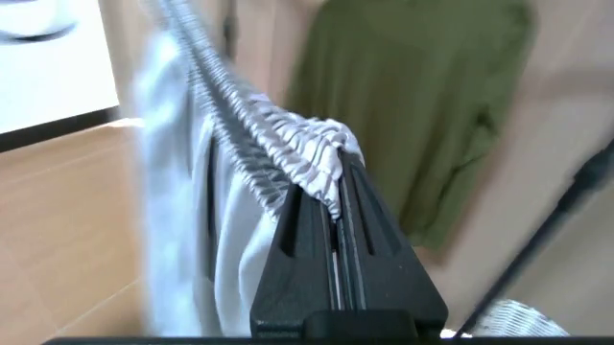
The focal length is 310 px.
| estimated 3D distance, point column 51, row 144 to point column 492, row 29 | 175 centimetres |
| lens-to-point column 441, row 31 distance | 55 centimetres |
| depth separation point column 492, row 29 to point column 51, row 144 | 87 centimetres |
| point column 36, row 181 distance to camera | 124 centimetres |
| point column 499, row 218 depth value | 72 centimetres |
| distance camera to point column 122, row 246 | 105 centimetres |
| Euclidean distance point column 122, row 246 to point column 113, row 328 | 27 centimetres |
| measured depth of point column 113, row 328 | 87 centimetres |
